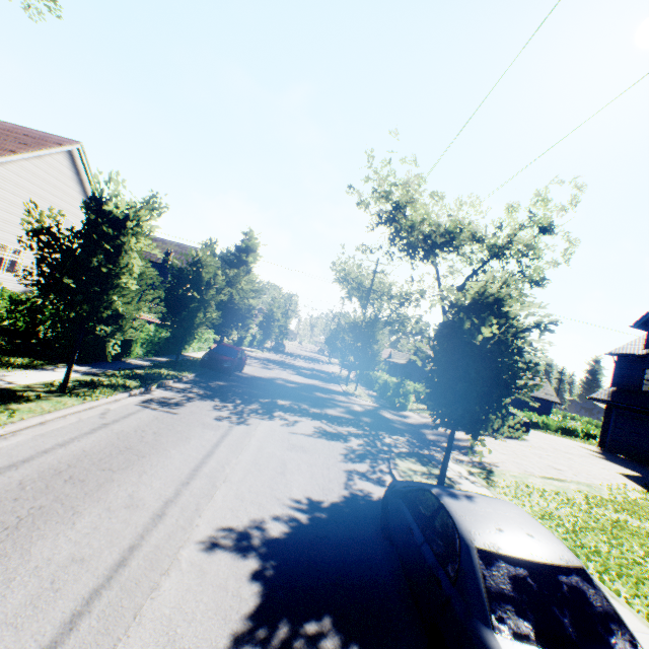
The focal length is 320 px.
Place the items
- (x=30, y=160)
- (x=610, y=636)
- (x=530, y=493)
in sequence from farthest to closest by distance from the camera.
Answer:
1. (x=30, y=160)
2. (x=530, y=493)
3. (x=610, y=636)

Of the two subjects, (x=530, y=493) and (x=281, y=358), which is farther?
(x=281, y=358)

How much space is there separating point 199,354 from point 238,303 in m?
5.51

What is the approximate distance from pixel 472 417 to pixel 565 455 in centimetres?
1257

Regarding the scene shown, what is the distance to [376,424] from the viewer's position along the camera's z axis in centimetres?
1628

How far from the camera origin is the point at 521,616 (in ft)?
10.2

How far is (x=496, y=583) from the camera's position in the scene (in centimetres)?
337

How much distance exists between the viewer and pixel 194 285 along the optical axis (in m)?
16.5

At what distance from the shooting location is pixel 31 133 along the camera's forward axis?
22422 mm

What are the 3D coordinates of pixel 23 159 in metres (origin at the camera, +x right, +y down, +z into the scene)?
(-18.47, -10.12, 19.94)

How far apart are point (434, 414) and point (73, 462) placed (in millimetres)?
8493

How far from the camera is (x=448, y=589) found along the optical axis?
361cm

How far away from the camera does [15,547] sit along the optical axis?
3.95m

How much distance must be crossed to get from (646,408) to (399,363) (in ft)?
90.7

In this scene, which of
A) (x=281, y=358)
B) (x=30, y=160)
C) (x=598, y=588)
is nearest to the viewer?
(x=598, y=588)

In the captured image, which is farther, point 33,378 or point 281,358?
point 281,358

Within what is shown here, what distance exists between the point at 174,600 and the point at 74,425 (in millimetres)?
5749

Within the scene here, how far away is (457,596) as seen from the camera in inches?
136

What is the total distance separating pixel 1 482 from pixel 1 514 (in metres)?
0.92

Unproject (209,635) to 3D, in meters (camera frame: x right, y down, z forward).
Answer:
(-1.23, 3.33, 3.48)

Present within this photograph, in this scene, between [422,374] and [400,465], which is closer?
[400,465]

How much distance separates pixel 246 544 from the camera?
507cm

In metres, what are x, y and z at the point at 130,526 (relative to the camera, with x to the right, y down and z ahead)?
(-2.87, 2.99, 4.79)
